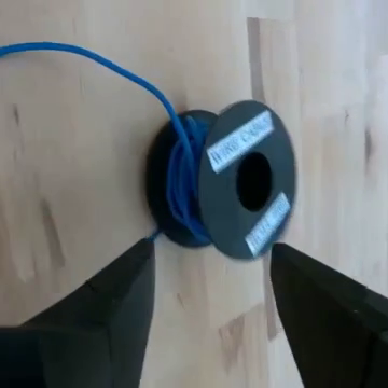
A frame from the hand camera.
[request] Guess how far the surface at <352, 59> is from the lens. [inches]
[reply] 10.1 inches
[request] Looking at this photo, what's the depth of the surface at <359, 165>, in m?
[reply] 0.281 metres
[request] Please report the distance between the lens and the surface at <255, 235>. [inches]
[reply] 6.0 inches
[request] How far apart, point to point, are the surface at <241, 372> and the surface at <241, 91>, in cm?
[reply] 16.8 centimetres
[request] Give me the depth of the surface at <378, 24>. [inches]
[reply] 10.8 inches
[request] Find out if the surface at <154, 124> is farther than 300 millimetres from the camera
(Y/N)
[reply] N
